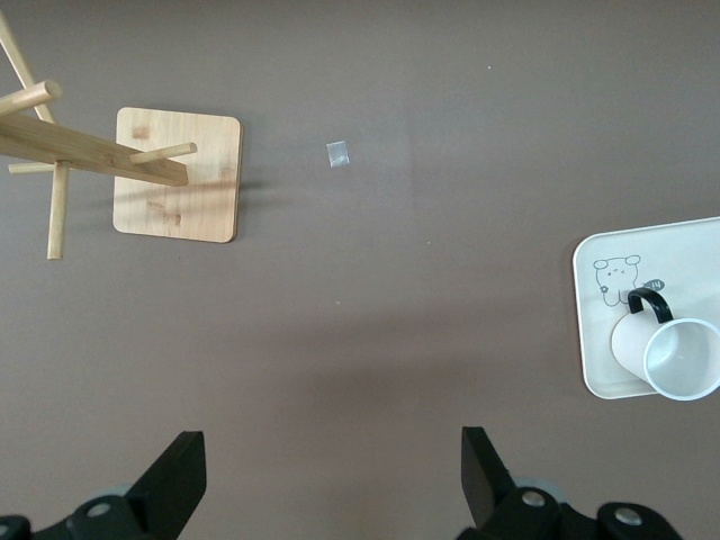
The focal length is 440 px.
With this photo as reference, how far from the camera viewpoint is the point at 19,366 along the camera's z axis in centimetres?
60.6

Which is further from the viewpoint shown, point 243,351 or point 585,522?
point 243,351

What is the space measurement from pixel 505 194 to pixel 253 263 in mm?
339

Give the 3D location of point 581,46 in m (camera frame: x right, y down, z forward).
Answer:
(0.267, -0.280, 0.530)

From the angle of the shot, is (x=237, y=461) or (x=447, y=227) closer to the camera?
(x=447, y=227)

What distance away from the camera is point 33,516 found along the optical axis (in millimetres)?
626

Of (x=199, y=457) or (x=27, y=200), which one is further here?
(x=27, y=200)

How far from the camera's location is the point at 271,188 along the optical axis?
56.6 cm

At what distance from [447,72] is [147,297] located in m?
0.489

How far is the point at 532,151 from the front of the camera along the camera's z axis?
547 millimetres

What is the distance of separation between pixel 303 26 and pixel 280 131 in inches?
5.16

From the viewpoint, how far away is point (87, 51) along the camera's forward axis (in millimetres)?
555

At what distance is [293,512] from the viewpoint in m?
0.610

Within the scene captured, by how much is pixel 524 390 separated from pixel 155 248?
52.8 centimetres

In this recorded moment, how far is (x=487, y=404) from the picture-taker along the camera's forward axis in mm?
582

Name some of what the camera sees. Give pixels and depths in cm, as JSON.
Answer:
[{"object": "tray", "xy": [596, 338], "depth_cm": 56.5}, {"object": "cup", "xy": [674, 358], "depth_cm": 56.1}]

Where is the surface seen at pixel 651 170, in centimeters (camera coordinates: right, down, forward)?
(36.2, -13.1, 54.3)

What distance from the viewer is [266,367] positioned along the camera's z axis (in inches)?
23.23
